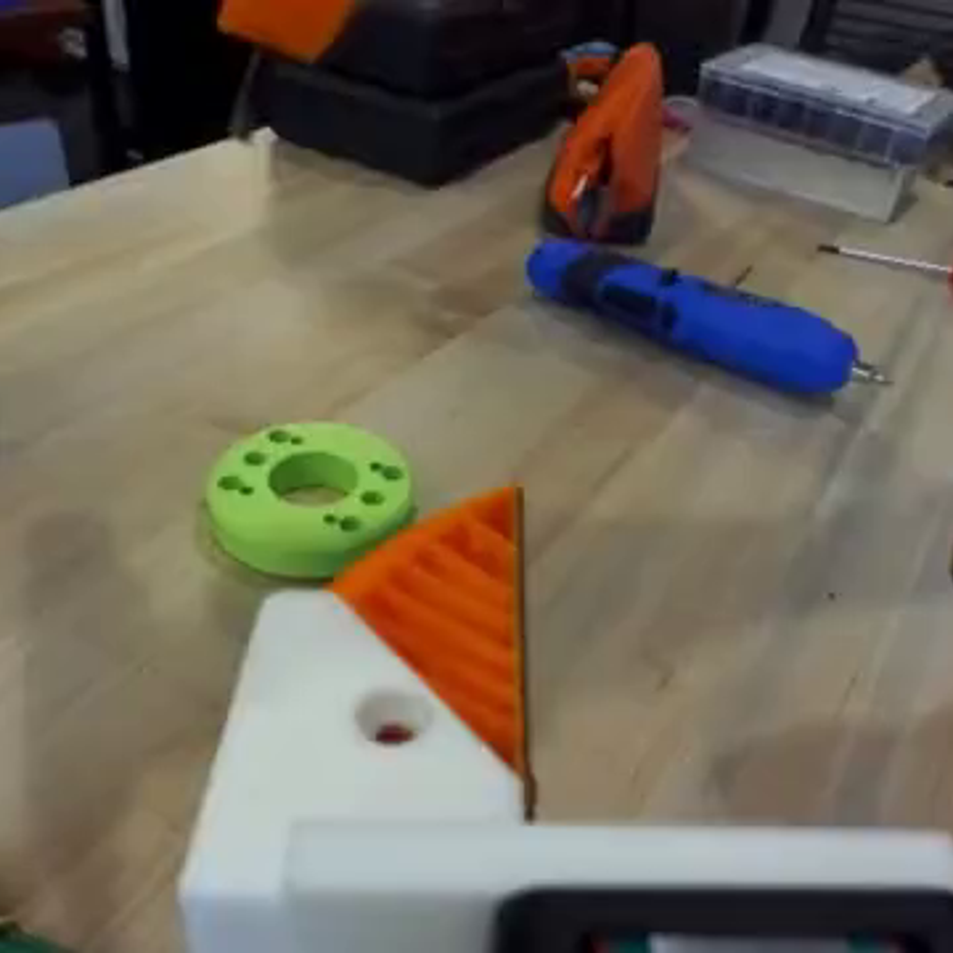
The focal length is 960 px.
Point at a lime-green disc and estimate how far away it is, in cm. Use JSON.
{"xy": [308, 485], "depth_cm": 43.8}
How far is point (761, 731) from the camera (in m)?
0.361
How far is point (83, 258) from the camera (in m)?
0.594
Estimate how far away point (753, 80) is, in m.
0.795
